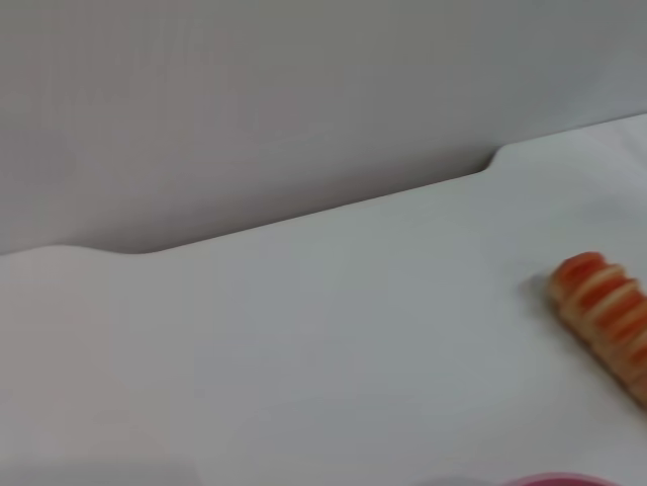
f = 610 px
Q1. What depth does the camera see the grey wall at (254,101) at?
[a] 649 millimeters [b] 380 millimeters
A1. [b] 380 millimeters

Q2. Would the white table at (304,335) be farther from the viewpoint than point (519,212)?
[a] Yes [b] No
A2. [b] No

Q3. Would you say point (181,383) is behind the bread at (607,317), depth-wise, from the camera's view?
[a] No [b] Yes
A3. [a] No

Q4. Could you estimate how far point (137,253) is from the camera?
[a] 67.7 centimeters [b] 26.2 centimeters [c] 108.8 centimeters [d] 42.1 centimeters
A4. [d] 42.1 centimeters

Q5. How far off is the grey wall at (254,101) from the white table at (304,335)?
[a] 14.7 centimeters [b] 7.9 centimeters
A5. [a] 14.7 centimeters

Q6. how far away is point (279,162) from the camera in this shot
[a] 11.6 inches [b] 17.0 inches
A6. [b] 17.0 inches

